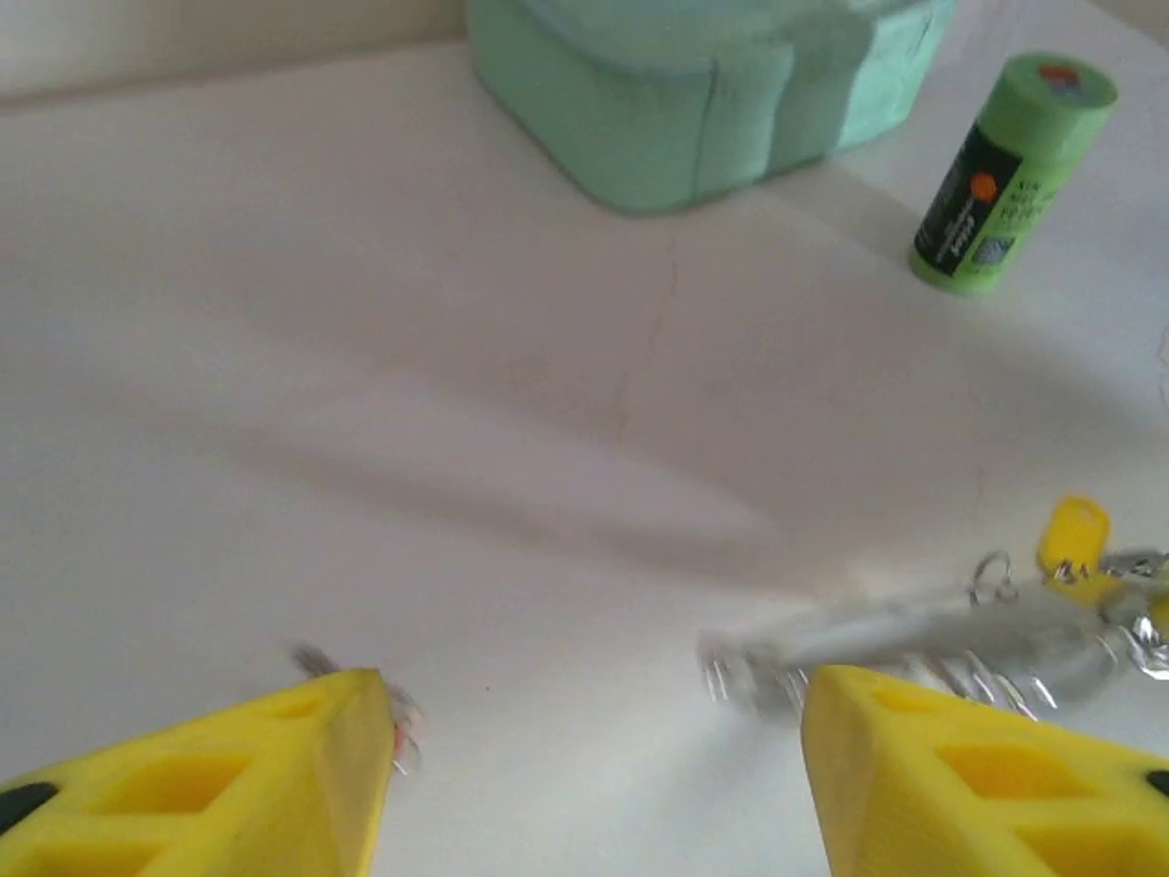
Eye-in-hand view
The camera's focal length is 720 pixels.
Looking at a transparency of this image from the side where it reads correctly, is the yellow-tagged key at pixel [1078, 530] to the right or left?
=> Right.
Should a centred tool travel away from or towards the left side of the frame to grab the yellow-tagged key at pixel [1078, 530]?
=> Away from.
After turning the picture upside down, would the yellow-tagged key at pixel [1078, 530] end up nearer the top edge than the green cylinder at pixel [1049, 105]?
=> Yes.
